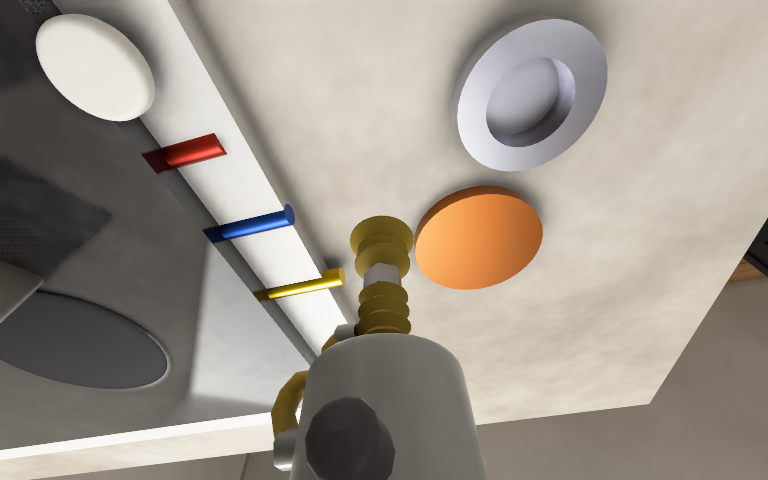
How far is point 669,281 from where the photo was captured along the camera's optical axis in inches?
11.92

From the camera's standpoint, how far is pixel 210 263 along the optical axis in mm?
227

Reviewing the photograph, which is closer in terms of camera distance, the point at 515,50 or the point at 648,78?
the point at 515,50

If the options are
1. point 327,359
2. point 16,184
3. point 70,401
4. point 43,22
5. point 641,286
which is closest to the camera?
point 327,359

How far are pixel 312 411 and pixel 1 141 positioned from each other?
23.1 cm

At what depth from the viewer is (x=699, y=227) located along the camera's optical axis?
261mm

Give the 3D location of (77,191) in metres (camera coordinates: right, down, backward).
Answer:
(-0.181, -0.029, -0.188)

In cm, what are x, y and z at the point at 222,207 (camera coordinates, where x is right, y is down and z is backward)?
(-11.0, -2.2, -21.7)

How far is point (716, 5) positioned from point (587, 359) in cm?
36.0

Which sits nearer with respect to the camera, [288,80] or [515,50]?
[515,50]

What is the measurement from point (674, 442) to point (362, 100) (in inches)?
73.21

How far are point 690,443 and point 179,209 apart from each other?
192.7cm

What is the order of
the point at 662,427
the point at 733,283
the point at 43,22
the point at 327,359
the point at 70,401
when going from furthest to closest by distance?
the point at 733,283, the point at 662,427, the point at 70,401, the point at 43,22, the point at 327,359

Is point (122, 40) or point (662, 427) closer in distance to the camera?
point (122, 40)

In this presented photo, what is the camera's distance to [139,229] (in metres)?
0.206

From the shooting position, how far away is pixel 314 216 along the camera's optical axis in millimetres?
246

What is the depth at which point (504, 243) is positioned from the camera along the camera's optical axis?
252 mm

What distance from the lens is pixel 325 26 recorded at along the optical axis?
16.8 cm

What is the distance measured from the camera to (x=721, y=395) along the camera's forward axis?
1.367 m

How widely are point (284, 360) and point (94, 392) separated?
224 millimetres

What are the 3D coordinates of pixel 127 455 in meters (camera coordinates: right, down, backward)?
(-0.459, 0.386, -0.569)

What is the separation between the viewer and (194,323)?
27.1cm

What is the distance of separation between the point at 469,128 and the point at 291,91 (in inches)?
4.20
